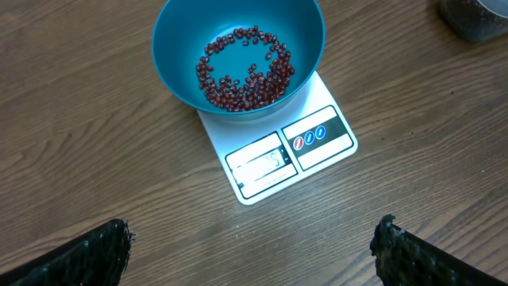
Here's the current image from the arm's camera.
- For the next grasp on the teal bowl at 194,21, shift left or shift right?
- left
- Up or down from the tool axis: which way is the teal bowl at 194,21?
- up
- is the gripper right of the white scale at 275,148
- no
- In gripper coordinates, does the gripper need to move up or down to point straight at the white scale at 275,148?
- down
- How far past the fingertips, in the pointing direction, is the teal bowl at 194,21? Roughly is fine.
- ~25 cm
